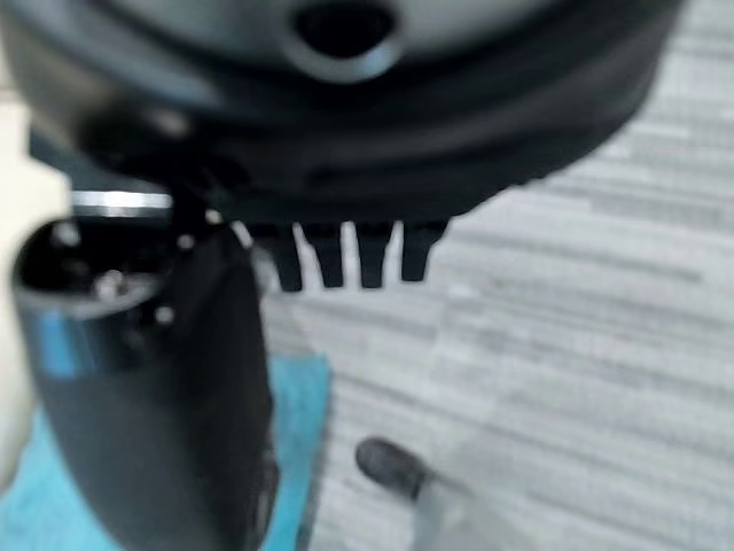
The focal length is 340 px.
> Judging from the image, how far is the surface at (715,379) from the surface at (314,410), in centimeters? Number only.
64.2
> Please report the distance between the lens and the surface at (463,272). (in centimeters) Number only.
64.6
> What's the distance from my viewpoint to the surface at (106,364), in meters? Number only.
0.070
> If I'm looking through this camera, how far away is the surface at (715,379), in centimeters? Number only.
52.8
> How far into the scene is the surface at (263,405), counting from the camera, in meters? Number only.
0.110
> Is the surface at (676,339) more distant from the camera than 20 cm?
Yes
